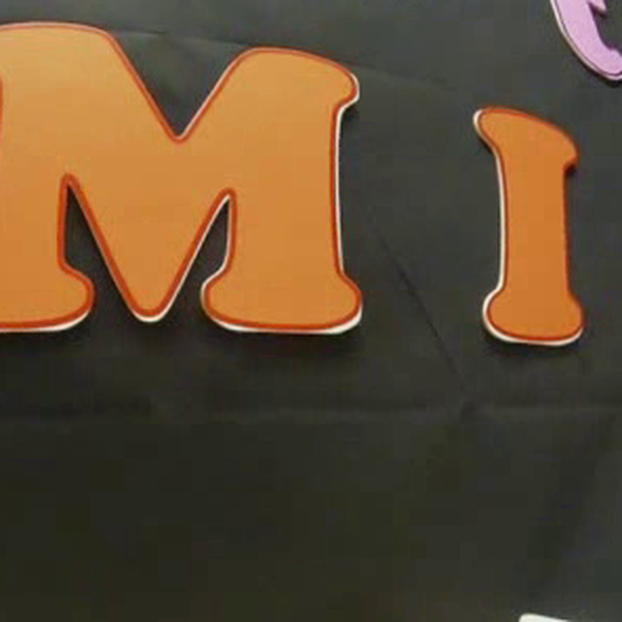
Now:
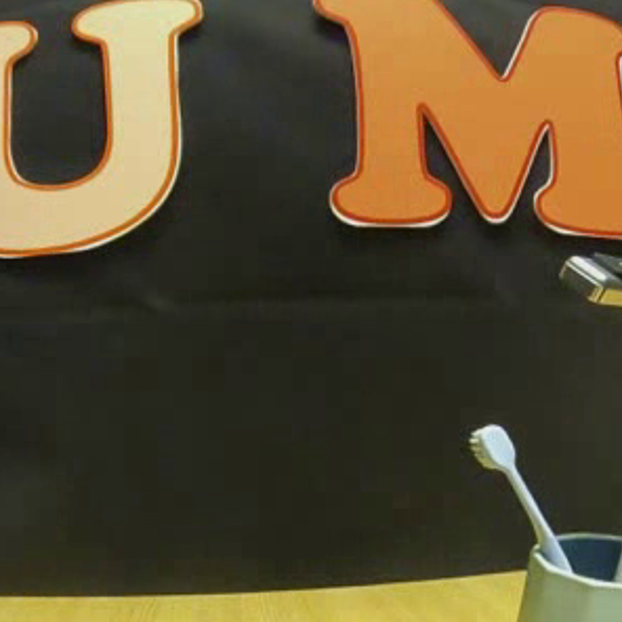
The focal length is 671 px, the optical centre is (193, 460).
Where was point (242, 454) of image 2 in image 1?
out of view
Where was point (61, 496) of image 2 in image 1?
out of view
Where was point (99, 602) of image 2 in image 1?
out of view
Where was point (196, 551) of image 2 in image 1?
out of view
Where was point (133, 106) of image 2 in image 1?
out of view
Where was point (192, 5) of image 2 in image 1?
out of view
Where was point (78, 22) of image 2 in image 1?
out of view
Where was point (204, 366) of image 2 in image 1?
out of view
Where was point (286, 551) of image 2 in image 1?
out of view
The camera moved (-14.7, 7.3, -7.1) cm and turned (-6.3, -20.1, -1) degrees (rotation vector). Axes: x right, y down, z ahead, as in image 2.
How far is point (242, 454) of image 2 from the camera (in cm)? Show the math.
Match in image 1: out of view, so can't triangulate
Estimated depth ≈ 65.0 cm
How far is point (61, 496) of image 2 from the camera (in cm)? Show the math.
Match in image 1: out of view, so can't triangulate
Estimated depth ≈ 66.6 cm
